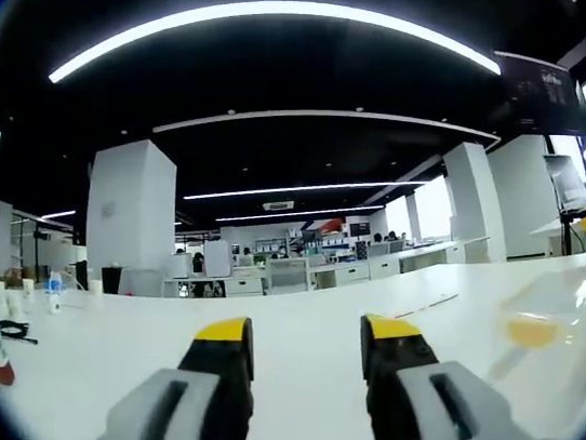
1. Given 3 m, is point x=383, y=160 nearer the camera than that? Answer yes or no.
no
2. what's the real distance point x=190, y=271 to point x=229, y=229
approx. 2.71 m
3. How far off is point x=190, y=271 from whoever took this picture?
approx. 2.49 m
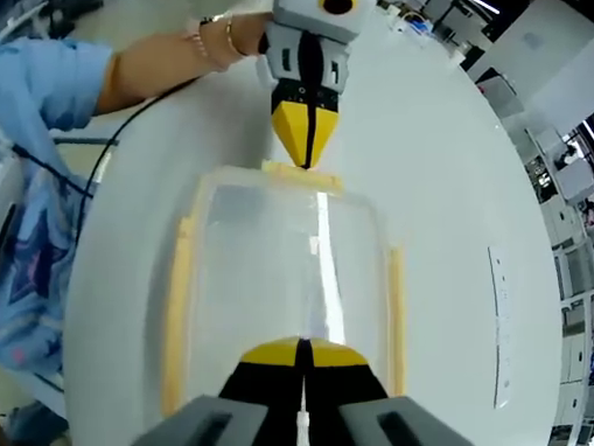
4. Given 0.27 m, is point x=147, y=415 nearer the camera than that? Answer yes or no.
yes
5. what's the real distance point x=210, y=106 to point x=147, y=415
approx. 0.34 m
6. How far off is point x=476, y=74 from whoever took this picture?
approx. 2.08 m
